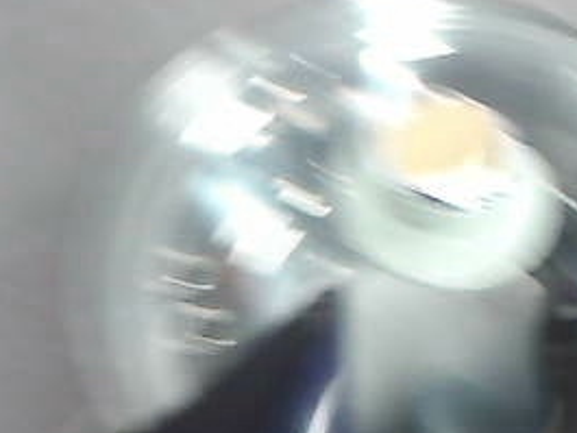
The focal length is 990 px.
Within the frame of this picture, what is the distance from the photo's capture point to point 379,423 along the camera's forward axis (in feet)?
1.055

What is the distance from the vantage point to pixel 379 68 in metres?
0.419

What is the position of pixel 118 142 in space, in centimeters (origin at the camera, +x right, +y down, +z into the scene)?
(-9.3, -4.2, 57.1)

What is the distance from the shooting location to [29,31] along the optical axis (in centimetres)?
62.2

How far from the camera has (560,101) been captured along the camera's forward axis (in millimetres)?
385

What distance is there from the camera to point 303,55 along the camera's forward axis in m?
0.416

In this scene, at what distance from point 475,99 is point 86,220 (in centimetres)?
23.8

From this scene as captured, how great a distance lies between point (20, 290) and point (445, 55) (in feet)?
0.823

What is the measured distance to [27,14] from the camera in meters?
0.630

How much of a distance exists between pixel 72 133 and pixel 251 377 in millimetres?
490

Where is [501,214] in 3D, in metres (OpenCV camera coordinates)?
(0.067, 0.000, 0.307)

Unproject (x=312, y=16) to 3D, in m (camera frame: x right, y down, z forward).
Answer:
(0.009, -0.085, 0.418)

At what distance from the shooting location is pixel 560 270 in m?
0.388

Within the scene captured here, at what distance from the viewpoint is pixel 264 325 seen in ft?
1.271

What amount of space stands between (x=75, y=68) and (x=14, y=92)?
0.117 ft

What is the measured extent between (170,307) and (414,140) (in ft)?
0.374

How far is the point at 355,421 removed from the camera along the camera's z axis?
32.3 cm
